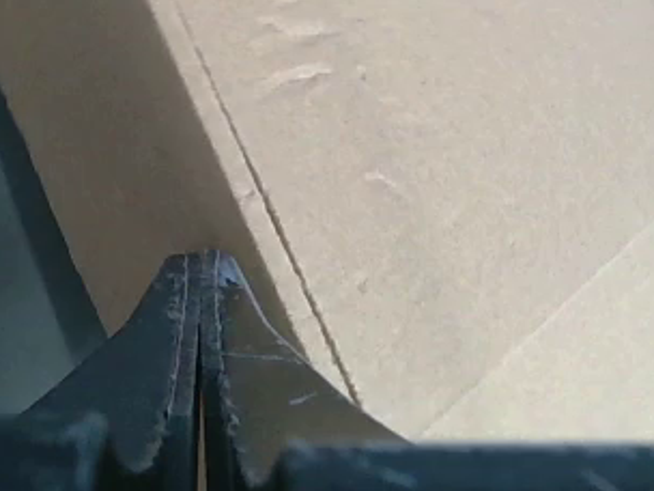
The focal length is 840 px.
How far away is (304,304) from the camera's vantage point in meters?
0.147

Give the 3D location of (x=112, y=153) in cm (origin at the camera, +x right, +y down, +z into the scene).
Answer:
(-4.1, -1.8, 15.8)

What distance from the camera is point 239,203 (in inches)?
5.59

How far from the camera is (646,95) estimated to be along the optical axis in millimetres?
244

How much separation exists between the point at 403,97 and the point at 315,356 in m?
0.059

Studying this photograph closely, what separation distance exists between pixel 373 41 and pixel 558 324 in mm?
75

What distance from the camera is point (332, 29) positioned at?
0.165 metres

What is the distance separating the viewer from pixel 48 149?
172mm

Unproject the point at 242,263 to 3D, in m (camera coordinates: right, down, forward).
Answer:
(-0.015, 0.003, 0.146)

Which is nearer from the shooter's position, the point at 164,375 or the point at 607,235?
the point at 164,375

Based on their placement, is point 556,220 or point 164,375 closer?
point 164,375

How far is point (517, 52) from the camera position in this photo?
206mm

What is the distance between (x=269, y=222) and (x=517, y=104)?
0.083 m

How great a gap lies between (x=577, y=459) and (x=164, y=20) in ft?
0.390

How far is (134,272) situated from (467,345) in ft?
0.221

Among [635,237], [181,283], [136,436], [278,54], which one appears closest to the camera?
[136,436]

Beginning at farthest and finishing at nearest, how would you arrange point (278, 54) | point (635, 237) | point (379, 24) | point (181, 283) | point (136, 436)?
point (635, 237) → point (379, 24) → point (278, 54) → point (181, 283) → point (136, 436)

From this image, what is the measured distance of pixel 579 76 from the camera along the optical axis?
0.731ft

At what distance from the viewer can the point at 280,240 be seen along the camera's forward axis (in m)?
0.147

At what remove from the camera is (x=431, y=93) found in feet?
0.594

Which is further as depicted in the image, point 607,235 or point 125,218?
point 607,235

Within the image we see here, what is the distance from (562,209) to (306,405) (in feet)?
0.441

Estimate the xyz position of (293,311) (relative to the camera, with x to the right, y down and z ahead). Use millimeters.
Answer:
(-6, 11, 145)
